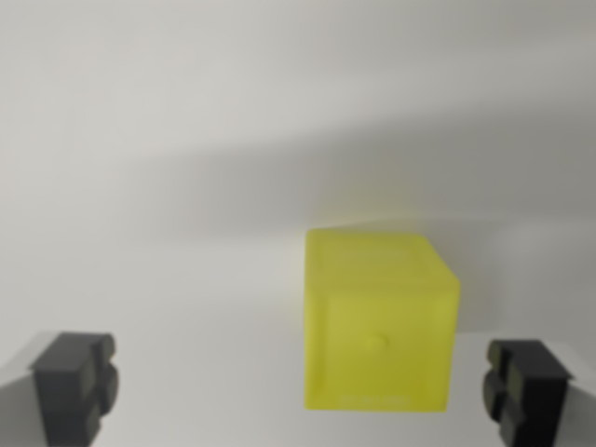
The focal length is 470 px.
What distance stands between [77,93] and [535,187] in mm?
195

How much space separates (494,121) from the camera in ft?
0.636

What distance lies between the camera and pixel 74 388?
0.095 metres

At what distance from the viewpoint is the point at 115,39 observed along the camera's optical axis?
188 millimetres

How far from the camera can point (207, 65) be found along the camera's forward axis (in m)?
0.190

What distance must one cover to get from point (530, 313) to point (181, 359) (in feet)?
0.544

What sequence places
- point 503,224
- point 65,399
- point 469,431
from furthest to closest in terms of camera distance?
1. point 469,431
2. point 503,224
3. point 65,399

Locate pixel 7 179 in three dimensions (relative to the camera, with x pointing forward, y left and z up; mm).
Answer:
(206, 129, 20)

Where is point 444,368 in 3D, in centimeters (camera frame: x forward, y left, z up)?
(16.6, -4.9, -5.0)

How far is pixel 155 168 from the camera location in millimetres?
203

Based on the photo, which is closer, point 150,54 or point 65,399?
point 65,399

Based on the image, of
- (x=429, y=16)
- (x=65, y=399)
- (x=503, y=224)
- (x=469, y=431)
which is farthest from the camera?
(x=469, y=431)

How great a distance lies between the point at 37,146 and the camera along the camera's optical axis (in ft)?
0.662

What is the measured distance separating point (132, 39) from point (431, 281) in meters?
0.147

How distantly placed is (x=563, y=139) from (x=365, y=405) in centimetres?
13.3

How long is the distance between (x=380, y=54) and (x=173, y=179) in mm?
100

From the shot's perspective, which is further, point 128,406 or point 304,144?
point 128,406

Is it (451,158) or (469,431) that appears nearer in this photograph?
(451,158)

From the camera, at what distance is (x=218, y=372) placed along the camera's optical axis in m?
0.231

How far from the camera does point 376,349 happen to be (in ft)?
0.541

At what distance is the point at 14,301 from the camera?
22.3cm

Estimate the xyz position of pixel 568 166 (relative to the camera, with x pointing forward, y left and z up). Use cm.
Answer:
(19.8, -11.0, 2.5)

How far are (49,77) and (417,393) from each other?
189 millimetres
